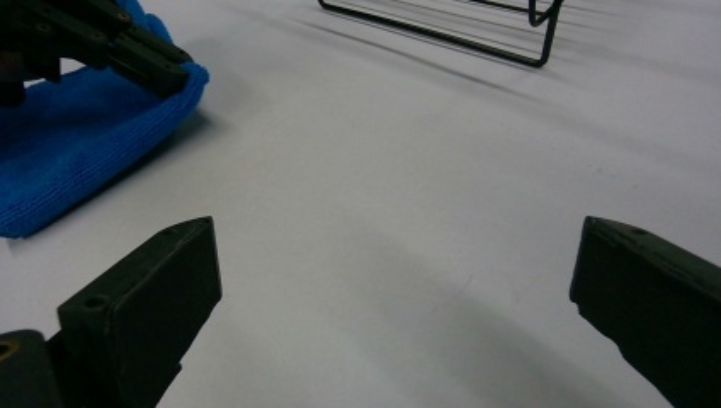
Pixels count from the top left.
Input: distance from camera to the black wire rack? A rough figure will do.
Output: 8 inches
